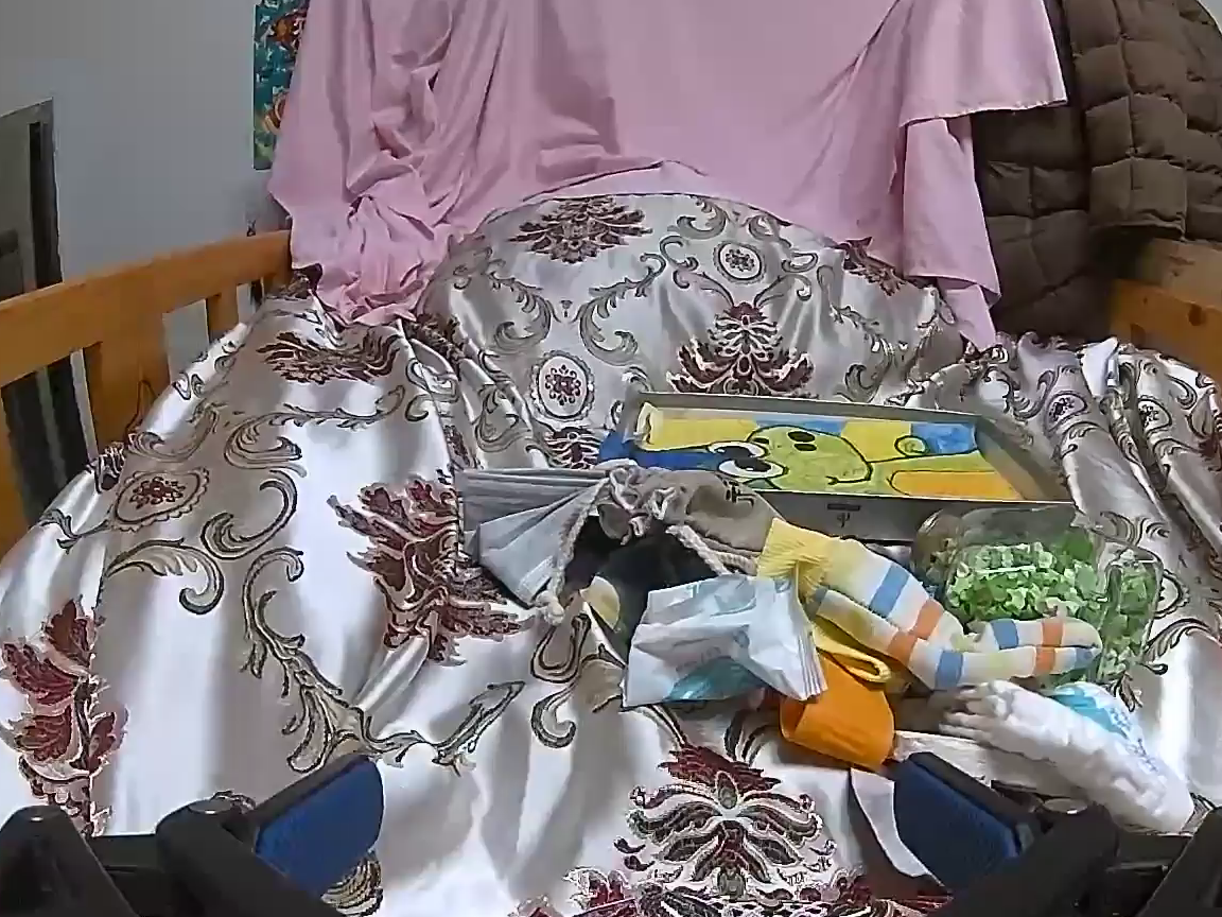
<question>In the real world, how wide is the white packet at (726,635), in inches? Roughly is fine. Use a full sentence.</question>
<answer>In reality, the white packet at (726,635) is 2 inches wide.</answer>
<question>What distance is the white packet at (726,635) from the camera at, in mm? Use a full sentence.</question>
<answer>The white packet at (726,635) sits 309 millimeters from the camera.</answer>
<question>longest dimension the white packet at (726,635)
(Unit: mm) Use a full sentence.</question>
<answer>The longest visible dimension of the white packet at (726,635) is 72 millimeters.</answer>
